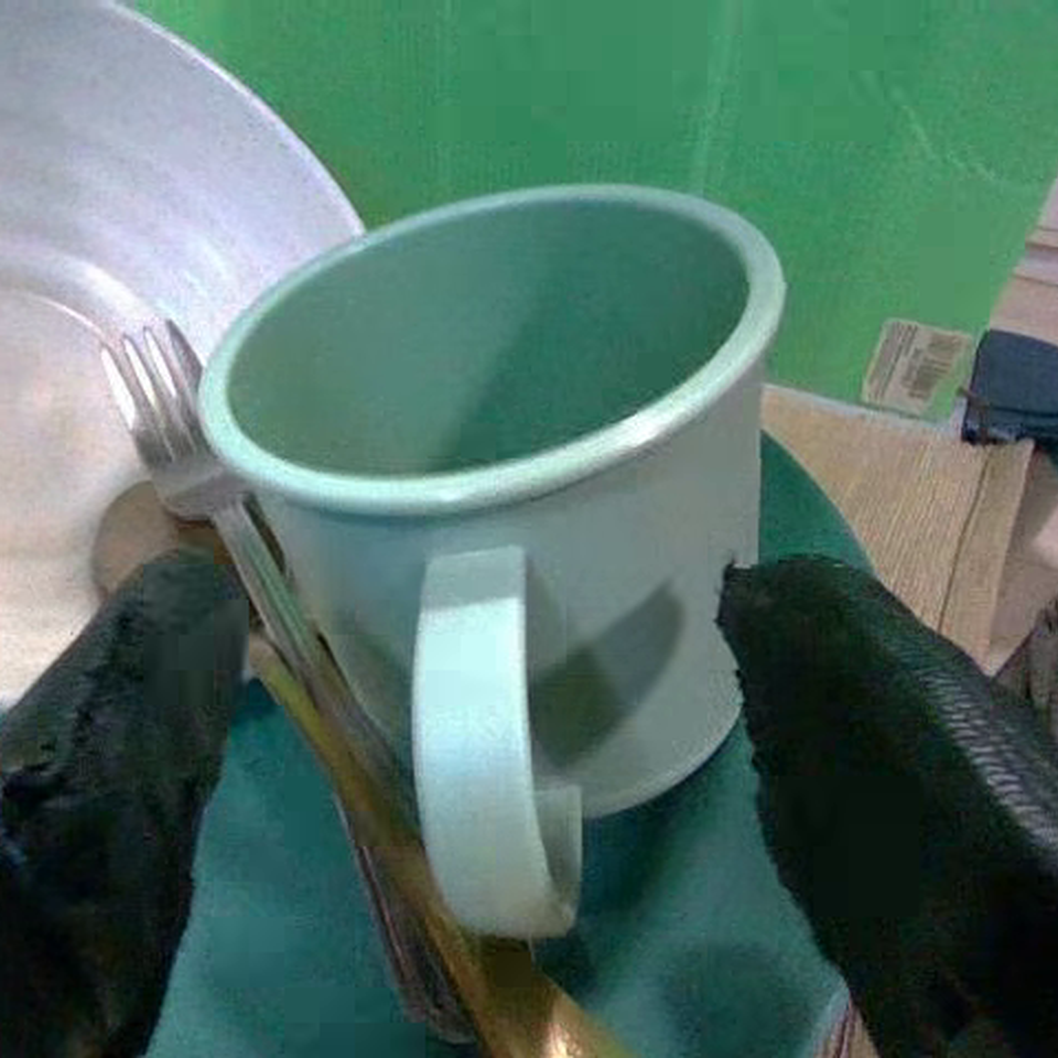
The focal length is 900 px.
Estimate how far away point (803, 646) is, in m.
0.082
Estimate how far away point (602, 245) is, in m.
0.154
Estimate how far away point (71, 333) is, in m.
0.214
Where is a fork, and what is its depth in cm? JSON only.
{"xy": [153, 380], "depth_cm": 20.7}
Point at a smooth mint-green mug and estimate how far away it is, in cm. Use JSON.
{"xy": [486, 417], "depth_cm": 17.6}
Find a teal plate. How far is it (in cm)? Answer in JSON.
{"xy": [693, 957], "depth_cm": 13.2}
